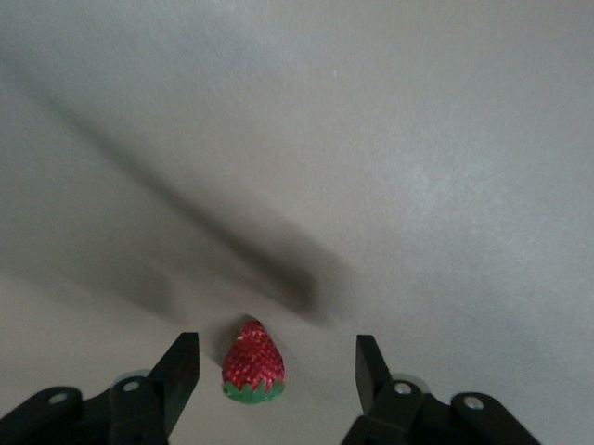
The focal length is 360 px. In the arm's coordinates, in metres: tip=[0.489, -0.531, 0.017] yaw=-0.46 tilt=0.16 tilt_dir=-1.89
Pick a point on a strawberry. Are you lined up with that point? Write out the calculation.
Strawberry: at (252, 366)
Spot straight below the gripper: (277, 352)
Offset right in the picture ~ -0.011 m
Offset up in the picture ~ -0.001 m
Picture right, in the arm's axes = (cos(yaw), sin(yaw)) = (cos(-0.46), sin(-0.46)) = (0.896, -0.444)
Picture up, in the arm's axes = (-sin(yaw), cos(yaw)) = (0.444, 0.896)
Move = offset right * picture right + offset up * picture up = -0.011 * (0.896, -0.444) + (-0.001) * (0.444, 0.896) = (-0.010, 0.004) m
New position = tip + move = (0.489, -0.531) + (-0.010, 0.004) = (0.479, -0.527) m
Length of the move = sqrt((-0.010)**2 + 0.004**2) = 0.011 m
Lined up (within 0.02 m)? 0.011 < 0.02, so yes
